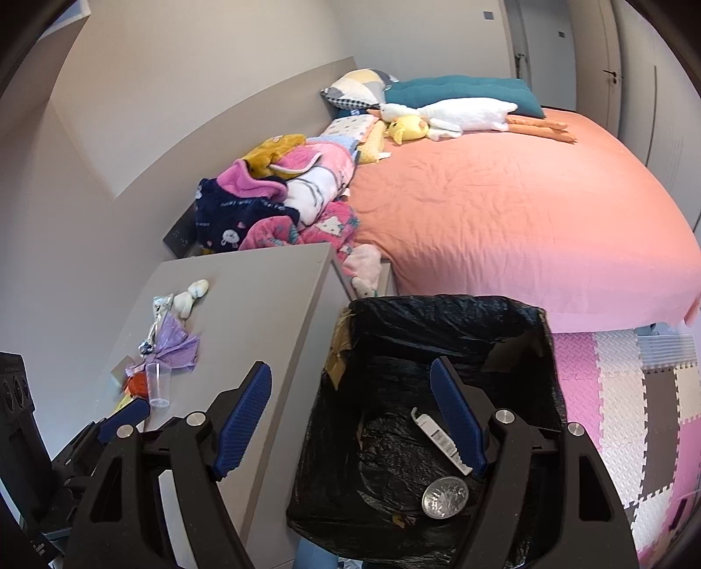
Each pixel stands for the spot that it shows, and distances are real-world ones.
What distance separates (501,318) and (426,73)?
8.717 feet

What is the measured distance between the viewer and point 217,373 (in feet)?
1.017

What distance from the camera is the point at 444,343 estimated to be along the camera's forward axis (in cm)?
44.2

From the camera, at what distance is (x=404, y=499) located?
380 millimetres

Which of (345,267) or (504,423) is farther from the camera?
(345,267)

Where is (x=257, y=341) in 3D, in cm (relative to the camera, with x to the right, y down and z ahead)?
(-12.0, 5.9, 32.5)

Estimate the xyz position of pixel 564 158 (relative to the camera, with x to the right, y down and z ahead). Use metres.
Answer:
(0.954, -0.615, 0.802)

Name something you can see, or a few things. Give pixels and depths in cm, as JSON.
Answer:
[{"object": "bench", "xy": [262, 298], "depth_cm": 36.7}]

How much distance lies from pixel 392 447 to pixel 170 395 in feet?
1.312

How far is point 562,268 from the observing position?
616 mm

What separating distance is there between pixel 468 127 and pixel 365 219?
87.4cm

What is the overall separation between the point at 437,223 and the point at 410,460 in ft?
2.148

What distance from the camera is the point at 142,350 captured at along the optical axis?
1.128 ft

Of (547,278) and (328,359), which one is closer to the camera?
(328,359)

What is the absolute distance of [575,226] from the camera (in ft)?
1.991

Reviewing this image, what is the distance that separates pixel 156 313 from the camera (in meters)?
0.401

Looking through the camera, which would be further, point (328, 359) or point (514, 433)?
point (328, 359)

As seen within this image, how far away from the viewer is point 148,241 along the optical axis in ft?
1.713
